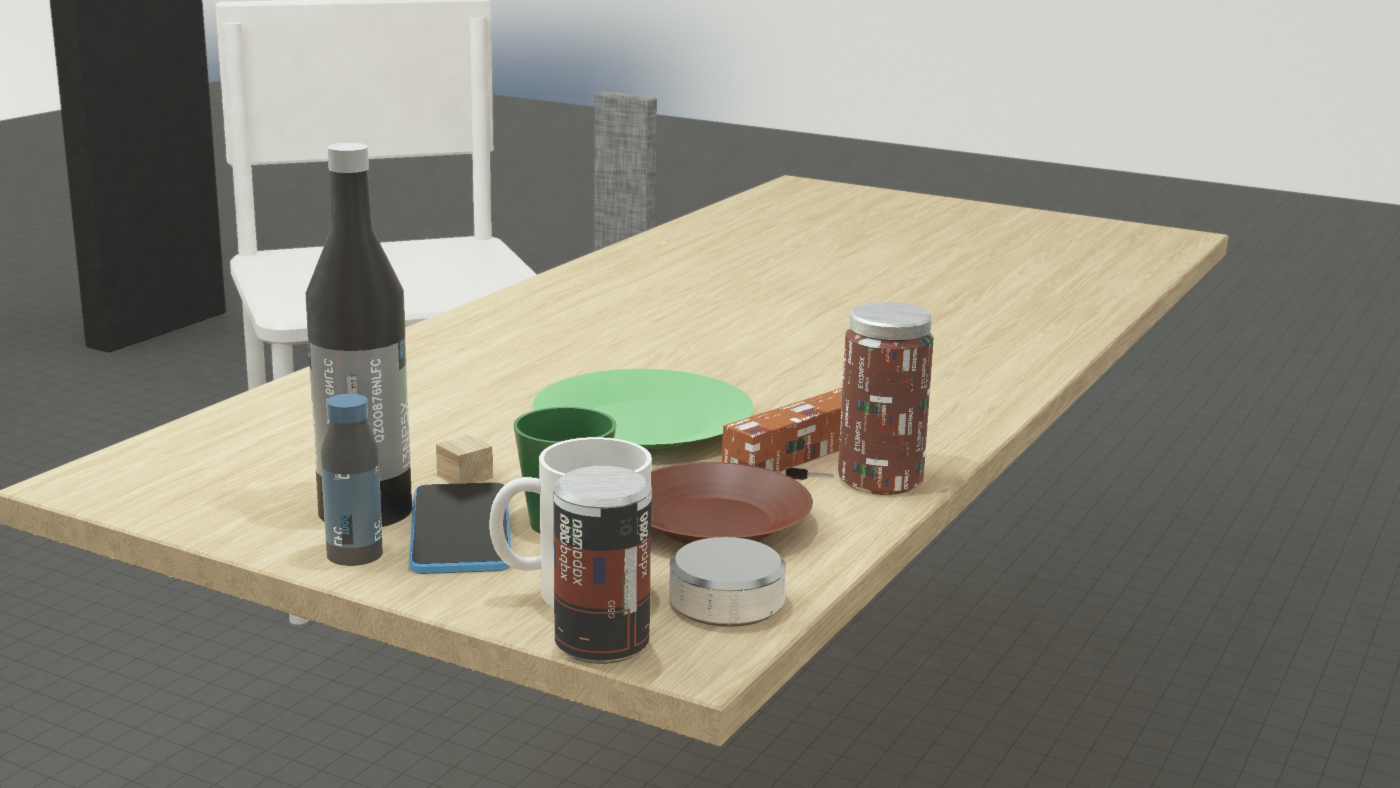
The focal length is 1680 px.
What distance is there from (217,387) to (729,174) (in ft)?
7.92

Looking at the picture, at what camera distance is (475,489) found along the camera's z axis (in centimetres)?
140.6

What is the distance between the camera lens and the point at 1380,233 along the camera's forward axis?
4.91 m

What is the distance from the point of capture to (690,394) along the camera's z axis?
1.64 metres

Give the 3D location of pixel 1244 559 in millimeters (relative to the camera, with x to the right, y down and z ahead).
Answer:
(892, 271, 2759)

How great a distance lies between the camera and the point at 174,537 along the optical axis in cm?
132.3

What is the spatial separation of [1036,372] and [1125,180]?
3972 mm

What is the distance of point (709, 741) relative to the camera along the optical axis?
110.7 cm

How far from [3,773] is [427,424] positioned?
91.0 centimetres

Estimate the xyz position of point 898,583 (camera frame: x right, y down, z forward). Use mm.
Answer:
(312, 298, 2646)

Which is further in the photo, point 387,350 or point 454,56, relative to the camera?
point 454,56

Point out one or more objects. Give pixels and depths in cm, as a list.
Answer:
- plate (653, 404): 162.4 cm
- bottle (360, 331): 129.1 cm

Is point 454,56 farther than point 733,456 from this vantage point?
Yes

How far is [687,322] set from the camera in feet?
6.21

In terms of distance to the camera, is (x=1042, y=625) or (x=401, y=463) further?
(x=1042, y=625)

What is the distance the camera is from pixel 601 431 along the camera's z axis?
1.36 meters

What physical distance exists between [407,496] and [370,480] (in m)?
0.10

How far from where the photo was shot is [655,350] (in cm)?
179.5
